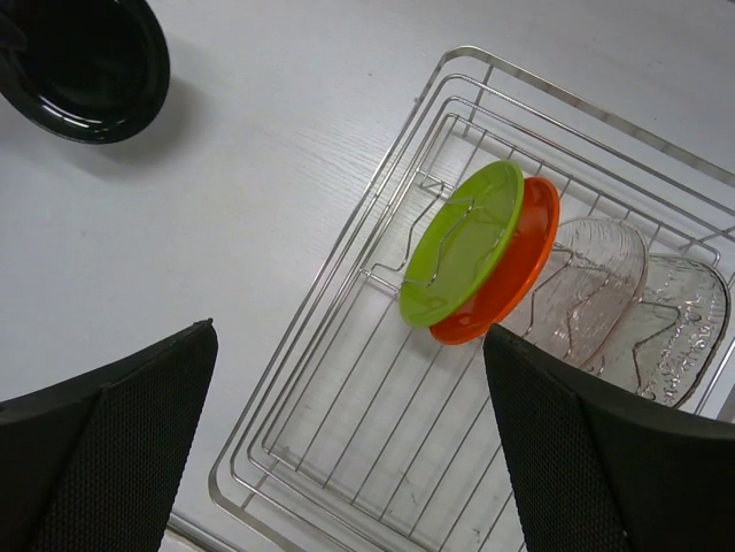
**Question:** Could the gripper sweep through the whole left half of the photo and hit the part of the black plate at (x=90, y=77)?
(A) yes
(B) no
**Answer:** (A) yes

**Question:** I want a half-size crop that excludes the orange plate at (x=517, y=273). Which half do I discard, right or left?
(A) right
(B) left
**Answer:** (A) right

